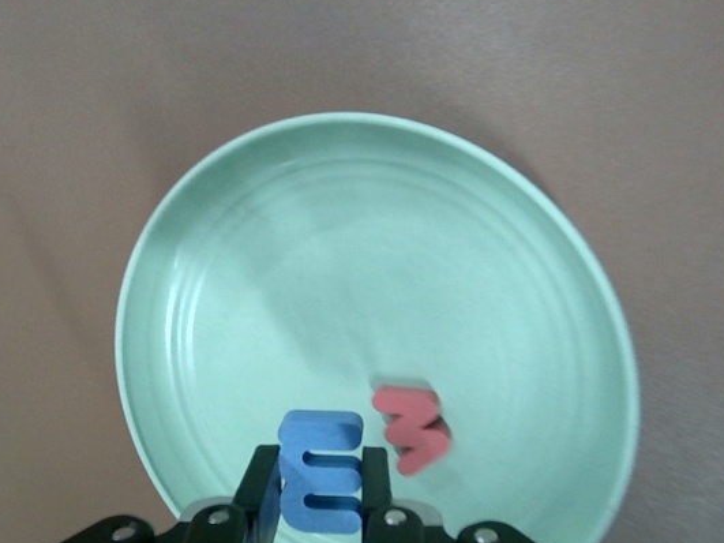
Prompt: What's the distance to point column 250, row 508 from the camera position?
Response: approx. 4.8 inches

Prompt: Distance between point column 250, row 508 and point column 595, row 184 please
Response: approx. 5.9 inches

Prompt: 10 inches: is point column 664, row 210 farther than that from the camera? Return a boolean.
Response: false

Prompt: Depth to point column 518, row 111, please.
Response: approx. 7.3 inches

